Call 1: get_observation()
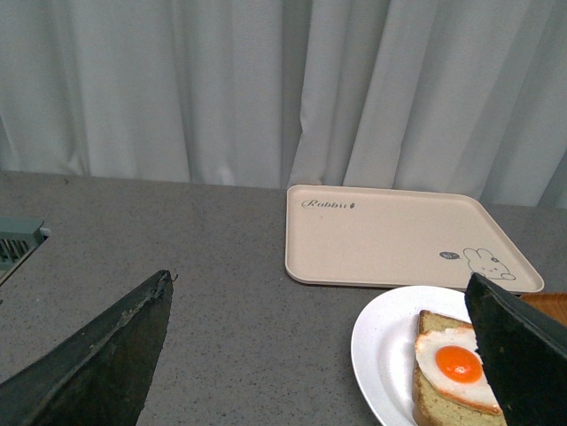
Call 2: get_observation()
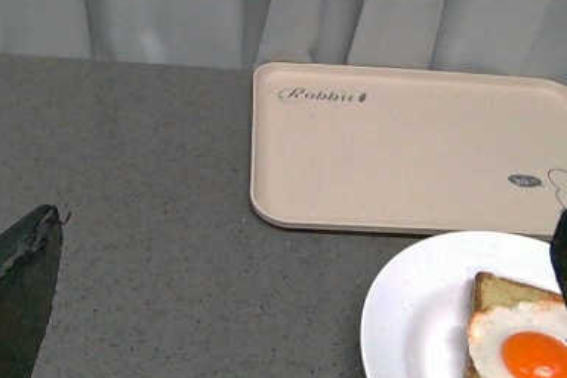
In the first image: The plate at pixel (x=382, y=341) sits 33.6 cm from the gripper's fingertips.
